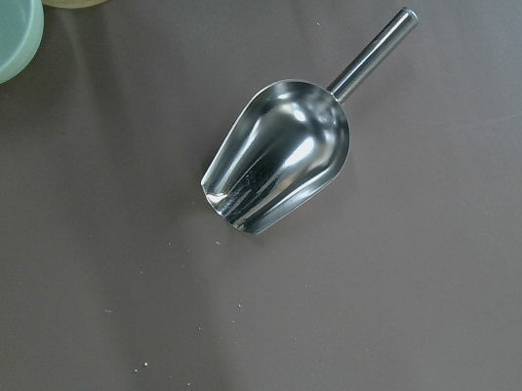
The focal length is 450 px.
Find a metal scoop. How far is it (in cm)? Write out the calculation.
Location: (285, 148)
Endpoints: (268, 85), (348, 134)
Apparent size = sqrt((348 - 268)**2 + (134 - 85)**2) = 94 px
True size ~ 7.8 cm
Depth = focal length * true size / apparent size = 450 * 7.8 / 94 = 37.3 cm
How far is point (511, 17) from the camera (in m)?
0.428
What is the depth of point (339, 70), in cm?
42.1
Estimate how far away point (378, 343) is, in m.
0.432
